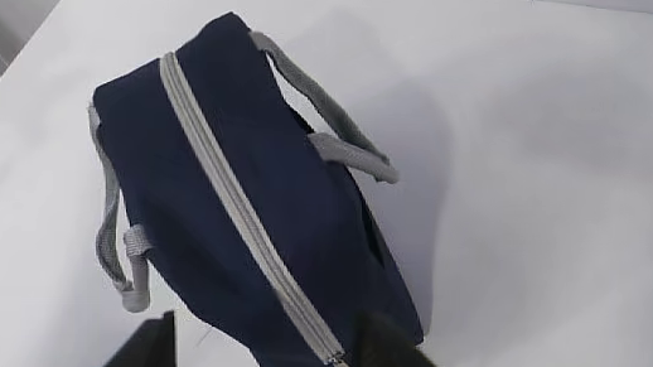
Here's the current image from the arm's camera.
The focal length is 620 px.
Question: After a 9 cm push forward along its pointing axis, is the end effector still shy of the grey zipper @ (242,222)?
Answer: Yes.

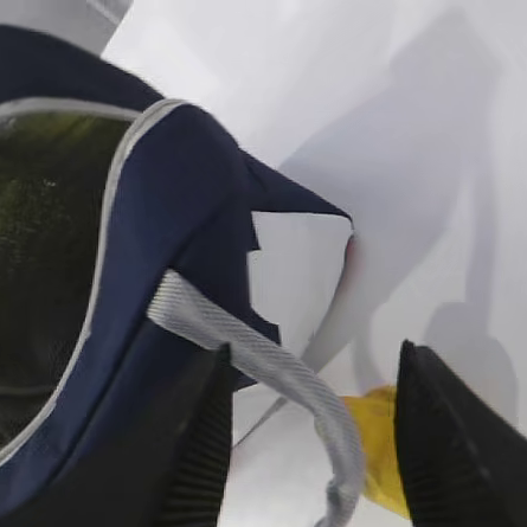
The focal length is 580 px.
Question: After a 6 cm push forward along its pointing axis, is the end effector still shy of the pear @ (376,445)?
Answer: Yes.

